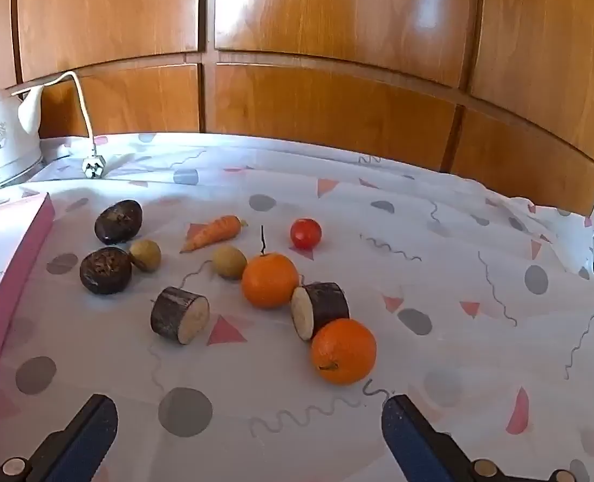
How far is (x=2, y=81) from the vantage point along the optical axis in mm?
406

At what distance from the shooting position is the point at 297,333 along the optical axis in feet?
0.717

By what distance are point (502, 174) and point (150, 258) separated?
55.1 centimetres

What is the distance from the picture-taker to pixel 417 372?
20.3cm

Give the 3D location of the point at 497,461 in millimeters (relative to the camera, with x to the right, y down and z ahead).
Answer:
(134, 127, 146)

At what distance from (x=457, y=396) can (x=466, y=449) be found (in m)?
0.040

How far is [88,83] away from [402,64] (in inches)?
19.48

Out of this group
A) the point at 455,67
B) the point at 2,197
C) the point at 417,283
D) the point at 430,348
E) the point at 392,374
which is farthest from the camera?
the point at 455,67

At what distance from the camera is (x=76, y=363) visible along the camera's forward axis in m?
0.162

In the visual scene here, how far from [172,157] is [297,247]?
26.2cm

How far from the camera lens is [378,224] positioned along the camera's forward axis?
1.182 ft

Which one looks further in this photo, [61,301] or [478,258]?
[478,258]

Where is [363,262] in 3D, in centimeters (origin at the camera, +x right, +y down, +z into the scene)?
(6.2, 1.9, 30.3)

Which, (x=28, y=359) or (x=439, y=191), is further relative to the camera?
(x=439, y=191)

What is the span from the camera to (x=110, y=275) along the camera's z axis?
0.212 m

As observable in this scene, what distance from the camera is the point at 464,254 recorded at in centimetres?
31.2

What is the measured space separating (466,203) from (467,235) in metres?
0.133

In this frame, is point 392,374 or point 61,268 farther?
point 61,268

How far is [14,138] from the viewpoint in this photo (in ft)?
1.176

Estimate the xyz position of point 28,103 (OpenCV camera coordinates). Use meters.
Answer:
(-0.400, -0.243, 0.361)

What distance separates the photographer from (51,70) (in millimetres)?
414

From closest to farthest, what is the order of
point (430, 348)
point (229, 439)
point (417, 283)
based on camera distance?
point (229, 439)
point (430, 348)
point (417, 283)

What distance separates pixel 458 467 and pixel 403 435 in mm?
25
